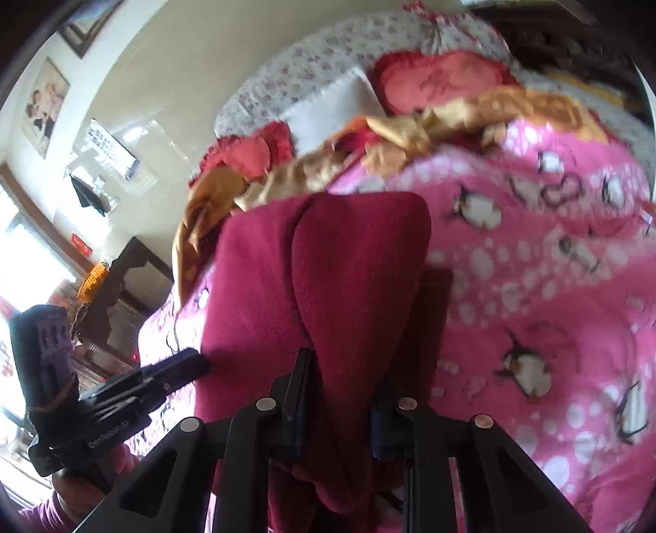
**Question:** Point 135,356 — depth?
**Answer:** Approximately 1274 mm.

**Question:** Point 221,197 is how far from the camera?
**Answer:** Approximately 368 mm.

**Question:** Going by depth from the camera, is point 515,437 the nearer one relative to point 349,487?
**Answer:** No.

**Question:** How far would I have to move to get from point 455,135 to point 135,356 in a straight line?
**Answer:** Approximately 1896 mm.

